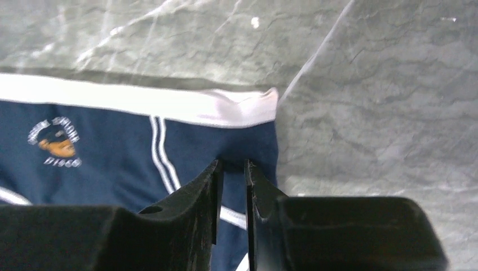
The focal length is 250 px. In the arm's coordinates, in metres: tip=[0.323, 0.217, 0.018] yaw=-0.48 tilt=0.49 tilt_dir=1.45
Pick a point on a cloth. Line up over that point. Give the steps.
Cloth: at (106, 144)
Going straight down, the gripper lands at: (235, 160)
Offset right in the picture ≈ -0.088 m
Offset up in the picture ≈ 0.005 m
Picture right, in the arm's axes = (cos(yaw), sin(yaw)) = (cos(-0.48), sin(-0.48)) = (0.887, -0.462)
Picture up, in the arm's axes = (-sin(yaw), cos(yaw)) = (0.462, 0.887)
Move = offset right × picture right + offset up × picture up = -0.088 × (0.887, -0.462) + 0.005 × (0.462, 0.887) = (-0.076, 0.045) m
New position = tip + move = (0.323, 0.217) + (-0.076, 0.045) = (0.247, 0.262) m
Length of the move = √((-0.076)² + 0.045²) = 0.088 m
Lined up before the move (within 0.02 m)? 0.088 ≥ 0.02, so no
